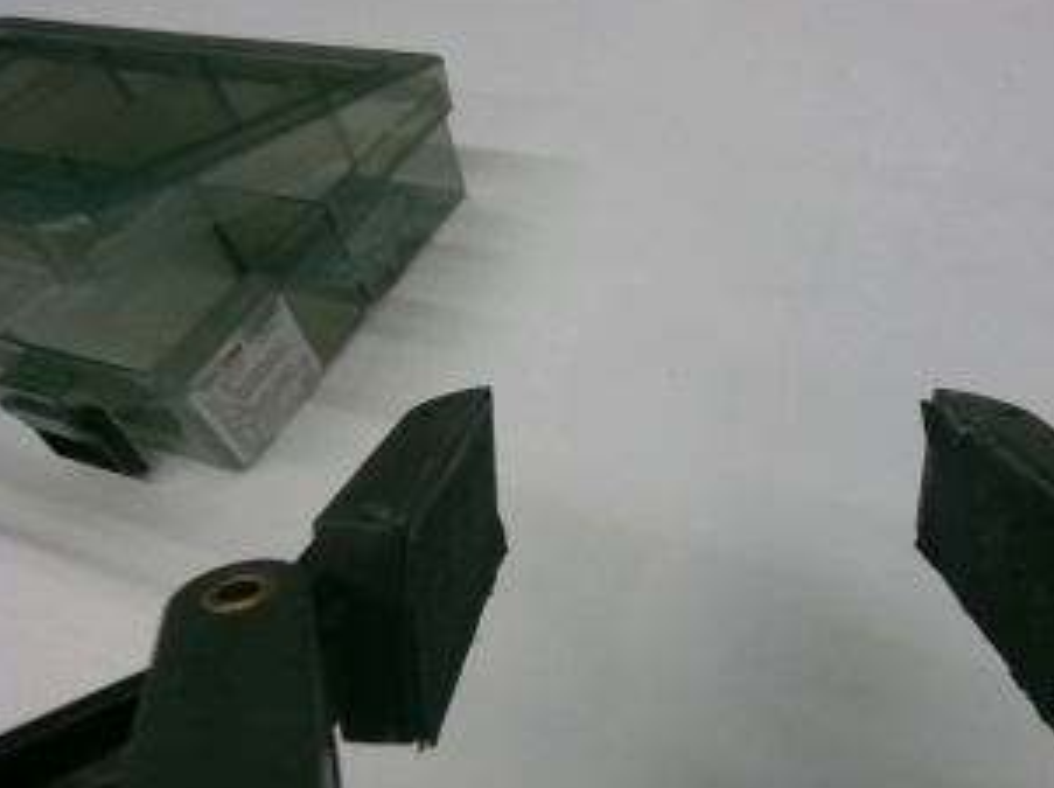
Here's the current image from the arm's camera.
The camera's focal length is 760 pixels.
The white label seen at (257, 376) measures 3 cm across.
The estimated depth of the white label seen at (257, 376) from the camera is 19 cm.
